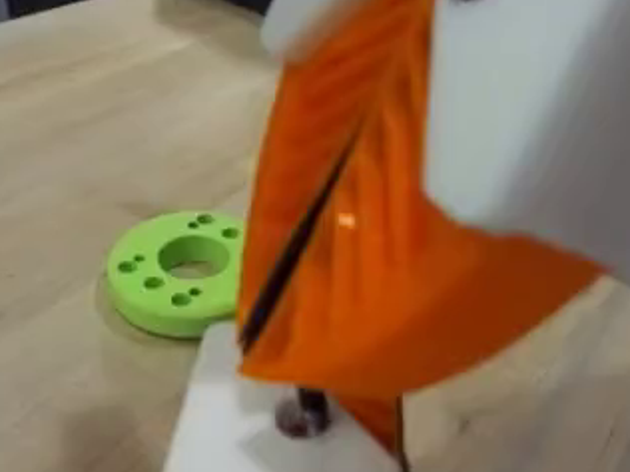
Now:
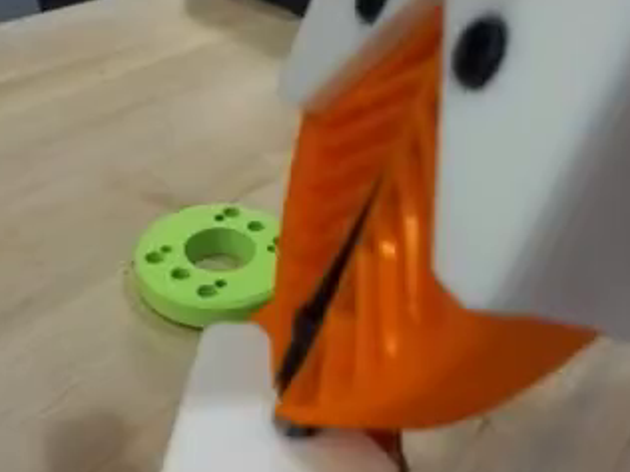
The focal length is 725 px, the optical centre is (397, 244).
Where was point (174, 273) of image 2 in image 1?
[147, 282]
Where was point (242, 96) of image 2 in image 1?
[215, 102]
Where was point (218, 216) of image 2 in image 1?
[191, 223]
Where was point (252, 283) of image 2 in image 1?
[226, 290]
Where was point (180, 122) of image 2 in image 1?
[152, 129]
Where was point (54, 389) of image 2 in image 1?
[27, 403]
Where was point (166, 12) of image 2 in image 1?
[136, 18]
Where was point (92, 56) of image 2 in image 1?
[62, 64]
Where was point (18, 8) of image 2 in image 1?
out of view
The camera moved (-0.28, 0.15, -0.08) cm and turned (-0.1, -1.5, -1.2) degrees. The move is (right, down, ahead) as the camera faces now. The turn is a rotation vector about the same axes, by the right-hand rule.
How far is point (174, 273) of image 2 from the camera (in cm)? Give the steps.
Match in image 1: (147, 282)
Lens distortion: small
With the camera's turn undone = (147, 282) rotated by (0.1, 1.5, 1.2) degrees = (167, 275)
Shift in x = 167 - 174 = -7 px, too small to triangulate
Estimated depth ≈ 38.3 cm
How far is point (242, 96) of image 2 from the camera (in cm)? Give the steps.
Match in image 1: (215, 102)
Lens distortion: small
With the camera's turn undone = (215, 102) rotated by (0.1, 1.5, 1.2) degrees = (238, 98)
Shift in x = 238 - 242 = -4 px, too small to triangulate
Estimated depth ≈ 58.1 cm
